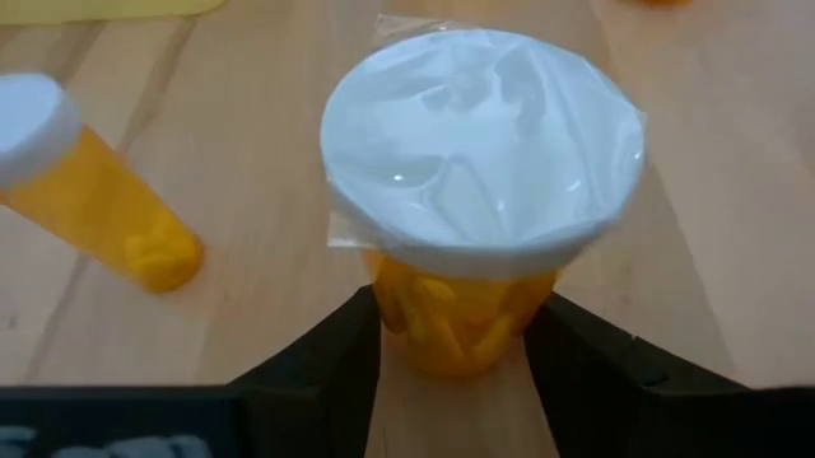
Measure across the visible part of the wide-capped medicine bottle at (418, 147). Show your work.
Physical size ≈ 4.0 cm
Endpoints: (339, 83), (564, 264)
Size in the image = √((564 − 339)² + (264 − 83)²) = 289 px
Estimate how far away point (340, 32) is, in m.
0.187
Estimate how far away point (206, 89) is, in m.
0.172
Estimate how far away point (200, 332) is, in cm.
11.7
